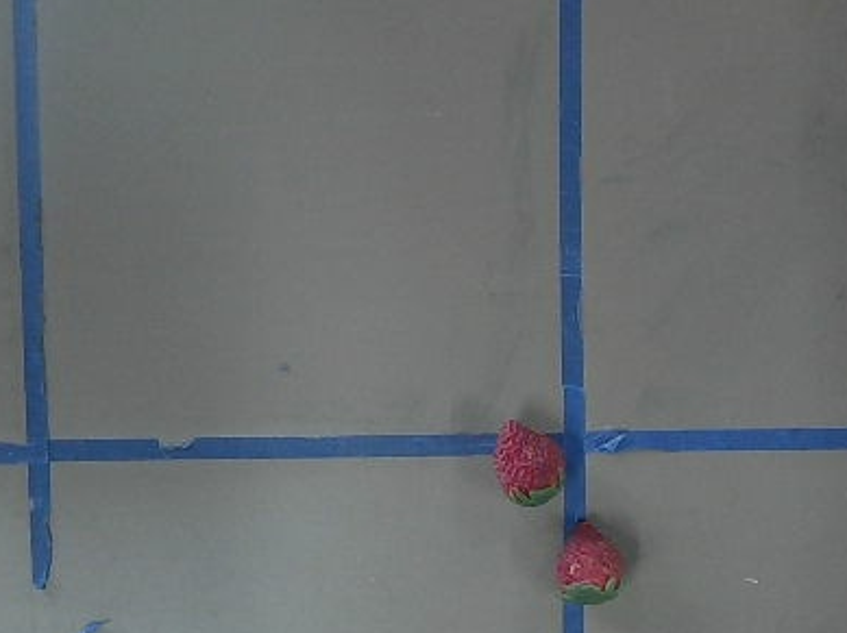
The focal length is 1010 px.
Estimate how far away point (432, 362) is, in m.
0.46
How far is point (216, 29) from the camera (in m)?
0.45
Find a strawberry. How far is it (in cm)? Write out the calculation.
Location: (528, 462)
Opposite edges: (529, 429), (529, 505)
Size in pixels = 505 - 429 = 76 px
Actual size ≈ 3.3 cm
Distance from the camera = focal length · actual size / size in pixels = 1010 · 3.3 / 76 = 43.9 cm
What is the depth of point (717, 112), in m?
0.45
